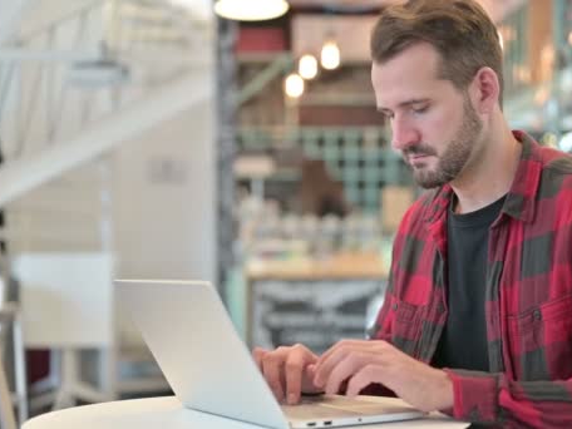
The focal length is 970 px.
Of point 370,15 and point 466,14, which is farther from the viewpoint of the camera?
point 370,15

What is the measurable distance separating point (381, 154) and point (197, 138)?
8.45 feet

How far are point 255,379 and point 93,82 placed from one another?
5.49 metres

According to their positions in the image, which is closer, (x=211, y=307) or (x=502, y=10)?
(x=211, y=307)

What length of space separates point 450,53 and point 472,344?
0.50 metres

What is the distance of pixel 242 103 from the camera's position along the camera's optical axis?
10.7m

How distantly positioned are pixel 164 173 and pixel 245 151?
1.93 m

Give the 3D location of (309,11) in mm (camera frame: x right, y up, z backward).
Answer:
(218, 1899, -9069)

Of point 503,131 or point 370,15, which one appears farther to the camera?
point 370,15

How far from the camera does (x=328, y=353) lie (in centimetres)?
140

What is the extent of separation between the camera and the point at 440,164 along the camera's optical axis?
1.51 meters

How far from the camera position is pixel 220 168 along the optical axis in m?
7.07

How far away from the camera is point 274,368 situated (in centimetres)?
158

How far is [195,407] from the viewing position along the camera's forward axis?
1.52 meters

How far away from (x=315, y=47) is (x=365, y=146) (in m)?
2.04

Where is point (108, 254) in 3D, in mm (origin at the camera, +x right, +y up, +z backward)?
(-1254, -279, -6892)

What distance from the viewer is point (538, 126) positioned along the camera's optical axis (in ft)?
24.8

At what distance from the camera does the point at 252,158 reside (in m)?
9.32

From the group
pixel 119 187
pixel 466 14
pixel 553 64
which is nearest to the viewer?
pixel 466 14

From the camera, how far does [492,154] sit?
1604mm

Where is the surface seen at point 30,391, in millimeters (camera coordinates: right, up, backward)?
(-1897, -1320, -7272)

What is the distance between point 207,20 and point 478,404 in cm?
760

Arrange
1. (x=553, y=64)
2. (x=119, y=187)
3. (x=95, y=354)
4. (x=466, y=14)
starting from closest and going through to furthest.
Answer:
(x=466, y=14)
(x=553, y=64)
(x=95, y=354)
(x=119, y=187)
